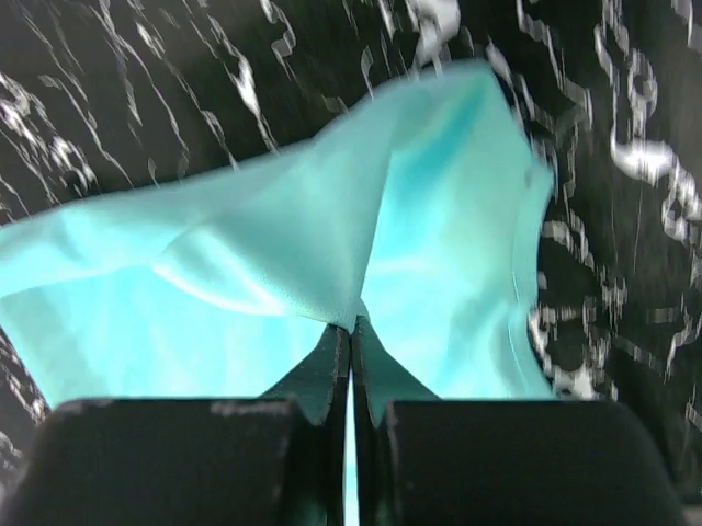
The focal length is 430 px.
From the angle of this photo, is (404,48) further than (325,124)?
No

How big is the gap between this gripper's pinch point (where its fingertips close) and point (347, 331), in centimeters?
2.5

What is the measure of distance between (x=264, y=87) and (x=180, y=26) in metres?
0.07

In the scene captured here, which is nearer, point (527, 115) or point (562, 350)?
point (527, 115)

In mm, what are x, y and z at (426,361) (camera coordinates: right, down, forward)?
(50, 66, 304)

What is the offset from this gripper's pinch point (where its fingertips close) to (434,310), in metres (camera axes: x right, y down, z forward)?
(0.055, 0.010, 0.140)

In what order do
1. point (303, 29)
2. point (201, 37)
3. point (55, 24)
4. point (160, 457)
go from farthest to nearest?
1. point (55, 24)
2. point (201, 37)
3. point (303, 29)
4. point (160, 457)

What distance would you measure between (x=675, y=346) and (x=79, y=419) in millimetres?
314

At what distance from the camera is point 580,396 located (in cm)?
29.2

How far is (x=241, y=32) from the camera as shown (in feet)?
0.88

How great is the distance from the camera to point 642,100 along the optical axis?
8.50 inches

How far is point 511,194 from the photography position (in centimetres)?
25.0

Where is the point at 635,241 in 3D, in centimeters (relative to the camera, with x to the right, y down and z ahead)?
(16.0, -1.5, 24.3)

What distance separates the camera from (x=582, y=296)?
0.27 meters

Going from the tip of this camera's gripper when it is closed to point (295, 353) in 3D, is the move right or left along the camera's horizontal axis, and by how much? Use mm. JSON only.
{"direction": "left", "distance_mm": 42}

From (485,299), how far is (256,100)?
7.85 inches

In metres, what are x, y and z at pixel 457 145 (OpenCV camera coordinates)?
(0.058, -0.069, 0.241)

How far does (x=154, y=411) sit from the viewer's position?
0.03 meters

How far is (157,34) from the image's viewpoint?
288 millimetres

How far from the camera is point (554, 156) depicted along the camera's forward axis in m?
0.24

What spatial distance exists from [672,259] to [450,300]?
0.419 feet

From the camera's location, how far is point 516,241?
0.26m

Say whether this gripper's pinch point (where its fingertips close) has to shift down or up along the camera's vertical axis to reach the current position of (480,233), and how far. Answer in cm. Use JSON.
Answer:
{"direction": "up", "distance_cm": 4.0}

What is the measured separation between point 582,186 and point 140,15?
30.4 centimetres

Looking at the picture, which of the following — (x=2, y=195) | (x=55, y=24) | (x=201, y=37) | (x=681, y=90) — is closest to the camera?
(x=681, y=90)

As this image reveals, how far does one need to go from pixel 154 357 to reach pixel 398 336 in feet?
0.75

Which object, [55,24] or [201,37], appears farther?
[55,24]
